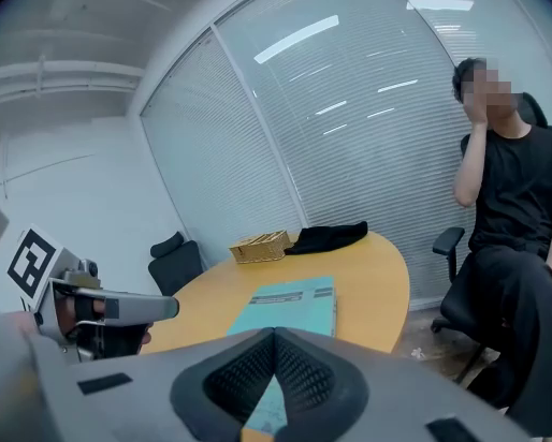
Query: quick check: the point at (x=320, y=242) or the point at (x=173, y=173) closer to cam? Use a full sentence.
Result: Of the two, the point at (x=320, y=242) and the point at (x=173, y=173), the one nearest the camera is the point at (x=320, y=242).
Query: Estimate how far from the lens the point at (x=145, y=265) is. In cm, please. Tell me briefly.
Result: The point at (x=145, y=265) is at a depth of 112.5 cm.
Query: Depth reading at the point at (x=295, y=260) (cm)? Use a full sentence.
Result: The z-distance from the camera to the point at (x=295, y=260) is 56.5 cm.
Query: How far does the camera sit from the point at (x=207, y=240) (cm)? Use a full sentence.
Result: The camera sees the point at (x=207, y=240) at a depth of 128.8 cm.
